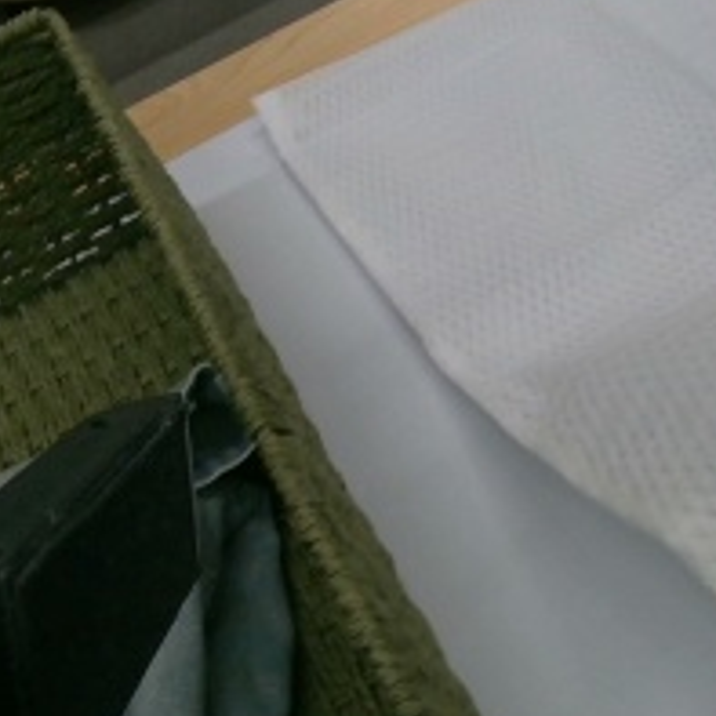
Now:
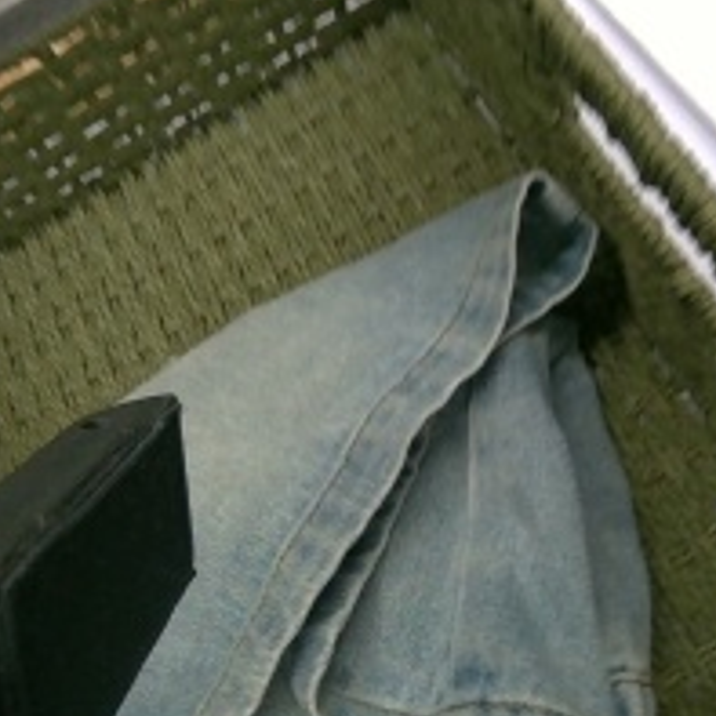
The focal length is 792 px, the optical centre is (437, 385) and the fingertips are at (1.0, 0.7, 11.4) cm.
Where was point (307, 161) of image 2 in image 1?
[72, 350]
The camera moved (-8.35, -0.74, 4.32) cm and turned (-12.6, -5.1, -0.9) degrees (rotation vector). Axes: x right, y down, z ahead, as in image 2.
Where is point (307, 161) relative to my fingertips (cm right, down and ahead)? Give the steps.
Match in image 1: (72, 350)
Lens distortion: small
Corrected for the turn = (72, 350) rotated by (12.6, 5.1, 0.9) degrees = (146, 170)
Shift in x = 146 - 307 = -161 px
Pixels from centre = 146 - 437 = -291 px
Depth = (focal length * move right - pixels from centre * move ahead) / shift = (792 * (-8.35) - (-291) * 4.32) / (-161) = (-6613.2 - (-1257.12)) / (-161) = -5356.08 / (-161) = 33.3 cm
Right of the camera = (x - centre x) * depth / focal length = (307 - 437) * 33.3 / 792 = -5.5 cm
Down from the camera = (y - centre y) * depth / focal length = (161 - 385) * 33.3 / 792 = -9.4 cm
From the fingertips = (right, down, depth) - fingertips = (-5.5, -9.4, 33.3) - (1.0, 0.7, 11.4) = (-6.5, -10.1, 21.9) cm
If I closed now, would that point be between the fingertips? no
